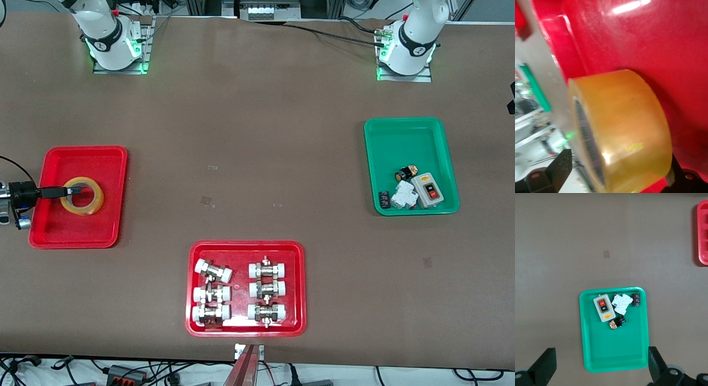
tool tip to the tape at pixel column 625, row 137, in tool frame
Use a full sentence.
I can touch the tape at pixel column 625, row 137 with my fingertips by moving 0.7 cm right, 4.3 cm up and 6.3 cm back.
